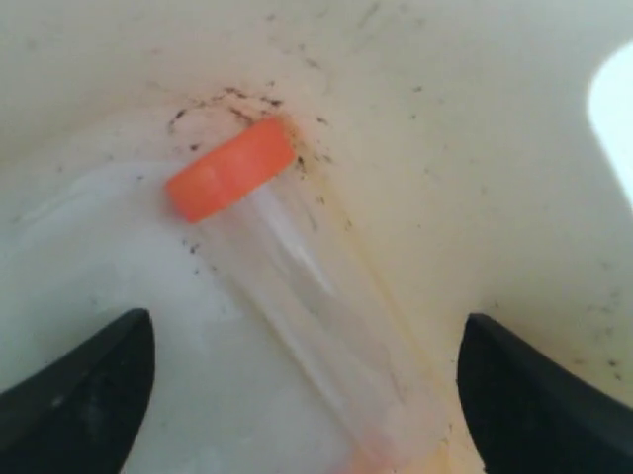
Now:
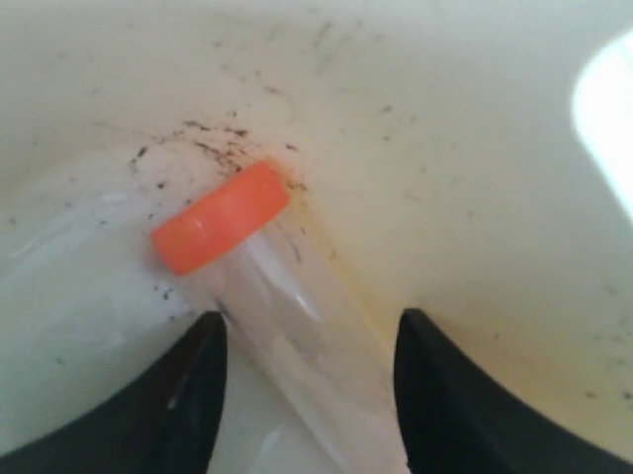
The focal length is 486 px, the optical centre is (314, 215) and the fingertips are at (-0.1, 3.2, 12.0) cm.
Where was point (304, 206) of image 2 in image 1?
[326, 178]
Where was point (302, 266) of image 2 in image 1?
[317, 234]
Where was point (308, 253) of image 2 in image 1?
[324, 222]
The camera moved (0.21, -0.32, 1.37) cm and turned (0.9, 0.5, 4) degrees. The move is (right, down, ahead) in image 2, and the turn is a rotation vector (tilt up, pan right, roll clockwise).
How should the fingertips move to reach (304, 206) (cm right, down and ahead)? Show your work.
In image 1: (326, 178)
Lens distortion: small, but the parallax is too slight for a reliable depth
Estimated depth ≈ 12.0 cm
Right of the camera = (x - centre x) * depth / focal length = (304 - 314) * 12.0 / 486 = -0.2 cm
Down from the camera = (y - centre y) * depth / focal length = (206 - 215) * 12.0 / 486 = -0.2 cm
From the fingertips = (right, down, depth) - fingertips = (-0.2, -0.2, 12.0) - (-0.1, 3.2, 12.0) = (-0.1, -3.4, 0.0) cm
Would closing now pinch that exact spot? no
